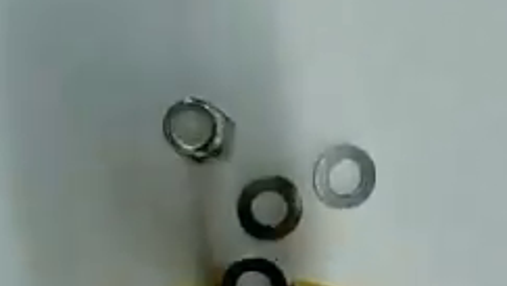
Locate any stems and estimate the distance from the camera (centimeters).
I don't see the stems anywhere in the frame.
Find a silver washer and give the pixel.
(x=343, y=178)
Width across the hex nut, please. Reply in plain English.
Approximately 2.2 centimetres.
